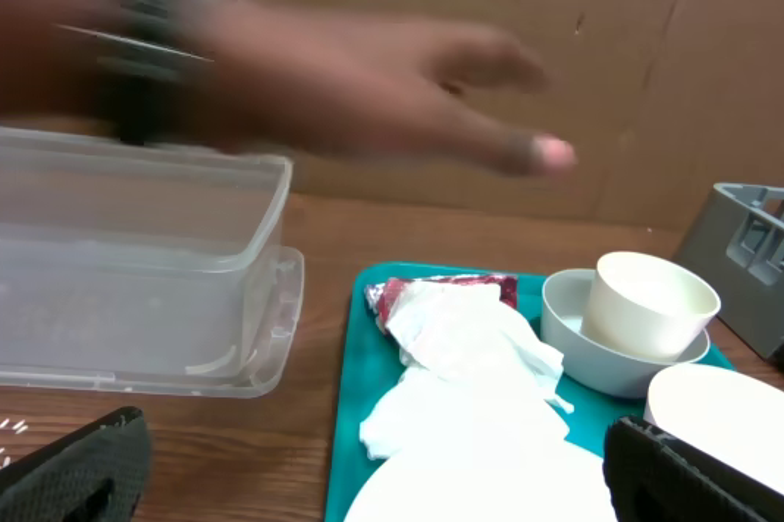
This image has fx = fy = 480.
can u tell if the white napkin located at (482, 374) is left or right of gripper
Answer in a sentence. The white napkin located at (482, 374) is positioned to the gripper's right.
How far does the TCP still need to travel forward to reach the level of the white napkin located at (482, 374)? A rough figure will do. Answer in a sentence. The approach-axis offset between the TCP and the white napkin located at (482, 374) is 18 cm.
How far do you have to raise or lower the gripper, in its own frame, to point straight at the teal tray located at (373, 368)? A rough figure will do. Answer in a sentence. For the arm to point straight at the teal tray located at (373, 368), its up/down shift in the gripper's own frame is 15 cm down.
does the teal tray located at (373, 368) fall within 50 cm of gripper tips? Yes.
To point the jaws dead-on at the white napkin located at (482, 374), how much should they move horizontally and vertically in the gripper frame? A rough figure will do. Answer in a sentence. The sideways and vertical offset from the gripper's axis to the white napkin located at (482, 374) is 7 cm right and 13 cm down.
